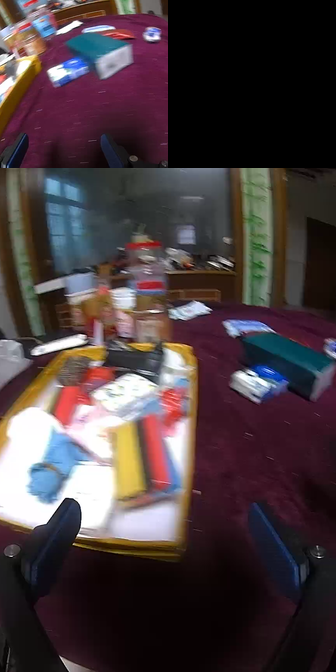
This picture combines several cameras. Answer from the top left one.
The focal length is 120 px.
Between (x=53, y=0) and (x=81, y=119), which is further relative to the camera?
(x=53, y=0)

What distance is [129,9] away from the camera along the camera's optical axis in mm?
1099

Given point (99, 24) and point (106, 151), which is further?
point (99, 24)

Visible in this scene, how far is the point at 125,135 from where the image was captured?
0.143m

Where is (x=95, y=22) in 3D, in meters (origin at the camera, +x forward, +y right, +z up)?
(0.571, 0.070, 0.326)

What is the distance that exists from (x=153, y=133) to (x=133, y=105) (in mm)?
57

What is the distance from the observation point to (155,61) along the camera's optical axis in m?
0.243

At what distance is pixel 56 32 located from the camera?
57.8 centimetres

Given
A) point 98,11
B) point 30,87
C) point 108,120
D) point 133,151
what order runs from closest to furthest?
1. point 133,151
2. point 108,120
3. point 30,87
4. point 98,11

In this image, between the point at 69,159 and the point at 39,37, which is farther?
the point at 39,37

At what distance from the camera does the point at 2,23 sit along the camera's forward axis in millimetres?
1282

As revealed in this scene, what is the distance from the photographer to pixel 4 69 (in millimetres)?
330

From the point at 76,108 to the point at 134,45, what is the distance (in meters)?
0.257

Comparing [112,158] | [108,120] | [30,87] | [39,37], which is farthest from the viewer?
[39,37]

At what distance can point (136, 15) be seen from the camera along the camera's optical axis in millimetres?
552

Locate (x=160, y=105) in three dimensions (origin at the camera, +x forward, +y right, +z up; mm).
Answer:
(161, 125, -29)

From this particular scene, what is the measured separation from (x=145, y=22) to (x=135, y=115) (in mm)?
501

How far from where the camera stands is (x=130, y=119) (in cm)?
16.0

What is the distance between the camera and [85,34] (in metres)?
0.306

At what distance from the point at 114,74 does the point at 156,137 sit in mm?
146

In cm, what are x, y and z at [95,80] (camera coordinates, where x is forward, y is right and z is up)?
(24.1, 2.4, 0.8)

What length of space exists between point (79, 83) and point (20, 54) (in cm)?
38.9

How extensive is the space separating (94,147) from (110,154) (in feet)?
0.222
